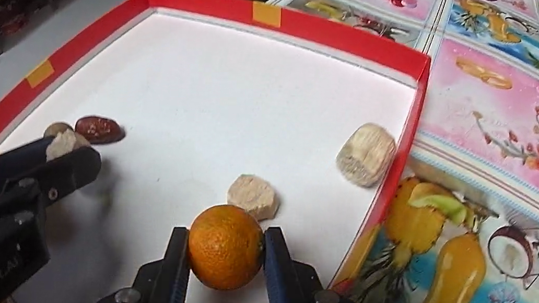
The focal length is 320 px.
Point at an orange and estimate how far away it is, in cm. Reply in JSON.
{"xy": [223, 238], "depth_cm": 10.4}
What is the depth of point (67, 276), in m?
0.143
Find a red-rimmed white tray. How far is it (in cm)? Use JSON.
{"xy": [218, 90], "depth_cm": 20.6}
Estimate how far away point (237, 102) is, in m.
0.197
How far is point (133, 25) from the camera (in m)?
0.283
